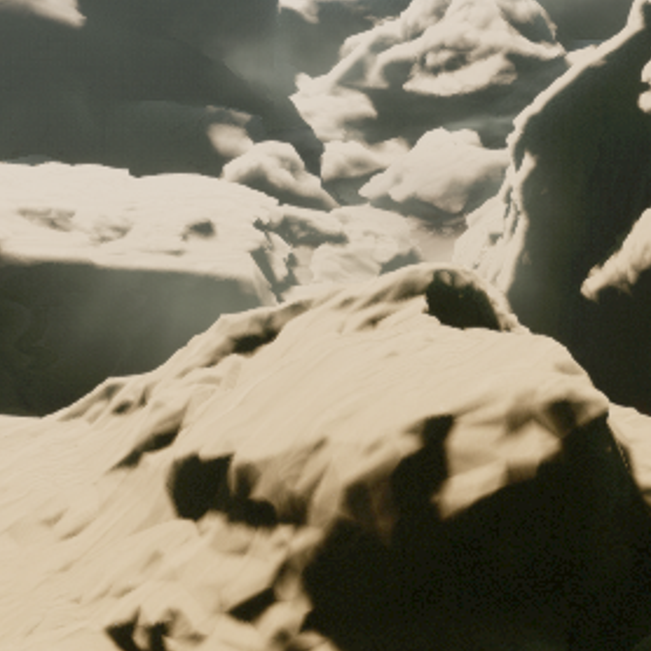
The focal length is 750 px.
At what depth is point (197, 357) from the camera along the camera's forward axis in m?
19.8

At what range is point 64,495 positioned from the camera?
731 inches

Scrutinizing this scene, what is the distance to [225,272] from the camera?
1879 inches

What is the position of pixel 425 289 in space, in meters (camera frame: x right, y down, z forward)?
(2.58, -0.92, 18.29)

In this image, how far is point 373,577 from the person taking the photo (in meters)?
11.7

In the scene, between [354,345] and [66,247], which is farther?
[66,247]

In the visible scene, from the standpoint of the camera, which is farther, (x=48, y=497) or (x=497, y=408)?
(x=48, y=497)

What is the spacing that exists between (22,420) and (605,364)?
91.5 feet

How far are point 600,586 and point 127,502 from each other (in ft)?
34.9

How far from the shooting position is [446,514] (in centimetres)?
1108

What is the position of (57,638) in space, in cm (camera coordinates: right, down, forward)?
(-435, 532, 1439)

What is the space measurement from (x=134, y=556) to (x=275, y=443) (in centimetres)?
387

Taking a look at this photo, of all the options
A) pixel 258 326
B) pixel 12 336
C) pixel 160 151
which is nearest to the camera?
pixel 258 326

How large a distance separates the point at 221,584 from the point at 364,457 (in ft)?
11.9

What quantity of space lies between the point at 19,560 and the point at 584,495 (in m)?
12.3

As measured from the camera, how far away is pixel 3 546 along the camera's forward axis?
17.9 meters

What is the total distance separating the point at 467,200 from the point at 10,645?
69.0 meters

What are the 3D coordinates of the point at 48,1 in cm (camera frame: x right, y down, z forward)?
(-2569, -3165, 7822)

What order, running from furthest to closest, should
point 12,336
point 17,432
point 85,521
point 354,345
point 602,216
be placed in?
1. point 12,336
2. point 602,216
3. point 17,432
4. point 85,521
5. point 354,345

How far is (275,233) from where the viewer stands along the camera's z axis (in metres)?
60.5

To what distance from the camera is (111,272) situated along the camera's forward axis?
4729cm

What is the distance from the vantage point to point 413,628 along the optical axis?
37.6 ft
